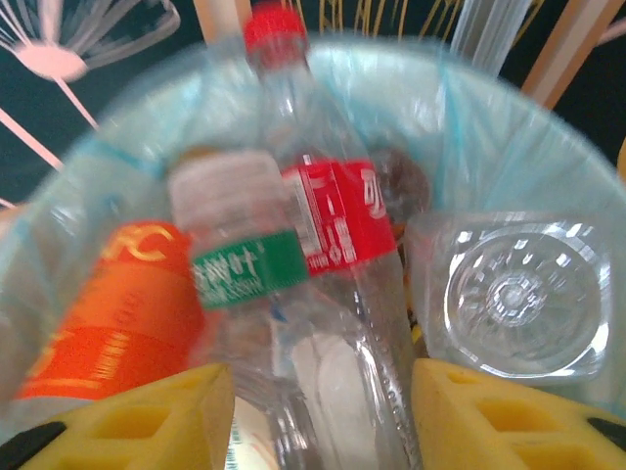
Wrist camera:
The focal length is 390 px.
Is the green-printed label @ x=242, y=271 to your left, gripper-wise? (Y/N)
Y
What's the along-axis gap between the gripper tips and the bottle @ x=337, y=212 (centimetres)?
7.8
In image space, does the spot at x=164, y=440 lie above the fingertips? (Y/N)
N
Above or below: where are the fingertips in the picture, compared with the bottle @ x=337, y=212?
below
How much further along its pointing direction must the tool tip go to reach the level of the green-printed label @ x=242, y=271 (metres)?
0.040
